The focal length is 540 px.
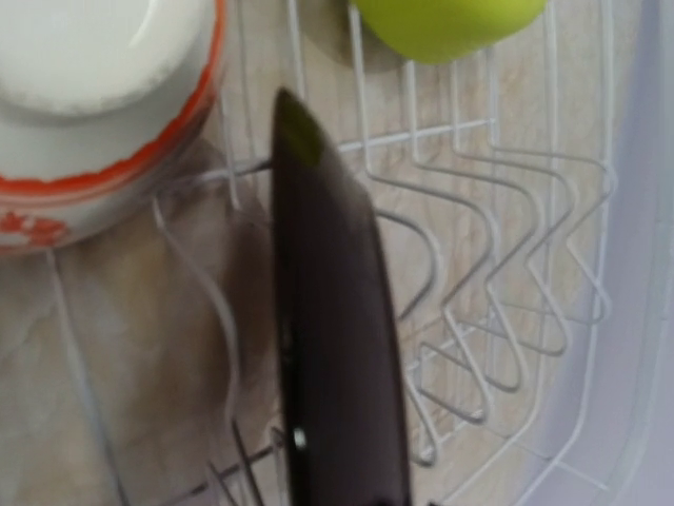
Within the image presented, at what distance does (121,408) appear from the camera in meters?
0.18

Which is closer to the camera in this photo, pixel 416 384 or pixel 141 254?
pixel 141 254

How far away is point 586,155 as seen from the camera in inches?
16.60

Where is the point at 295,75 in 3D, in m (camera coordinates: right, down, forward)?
(-0.015, -0.072, 0.210)

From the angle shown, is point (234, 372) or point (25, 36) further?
point (234, 372)

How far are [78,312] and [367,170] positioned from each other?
140 millimetres

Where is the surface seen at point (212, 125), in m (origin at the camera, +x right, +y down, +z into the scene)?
(-0.043, -0.046, 0.189)

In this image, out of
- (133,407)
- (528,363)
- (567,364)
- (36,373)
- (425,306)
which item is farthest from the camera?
(567,364)

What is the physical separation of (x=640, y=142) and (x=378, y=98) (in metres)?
0.38

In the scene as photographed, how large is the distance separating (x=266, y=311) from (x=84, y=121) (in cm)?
14.3

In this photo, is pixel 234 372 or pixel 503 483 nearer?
pixel 234 372

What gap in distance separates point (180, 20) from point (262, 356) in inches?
6.28

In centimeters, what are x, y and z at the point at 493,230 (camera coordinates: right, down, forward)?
(10.2, -1.5, 33.2)

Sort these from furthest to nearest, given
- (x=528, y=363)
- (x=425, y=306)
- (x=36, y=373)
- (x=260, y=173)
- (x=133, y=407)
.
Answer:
(x=528, y=363) → (x=425, y=306) → (x=260, y=173) → (x=133, y=407) → (x=36, y=373)

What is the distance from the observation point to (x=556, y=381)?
1.513ft

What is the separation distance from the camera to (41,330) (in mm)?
159

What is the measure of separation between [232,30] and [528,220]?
0.839 feet

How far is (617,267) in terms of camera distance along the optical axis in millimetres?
479

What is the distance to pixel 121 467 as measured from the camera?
186 mm

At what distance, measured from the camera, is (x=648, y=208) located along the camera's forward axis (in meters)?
0.47

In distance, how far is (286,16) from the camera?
0.20m

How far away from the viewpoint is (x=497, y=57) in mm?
307

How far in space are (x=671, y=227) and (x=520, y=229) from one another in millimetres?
209
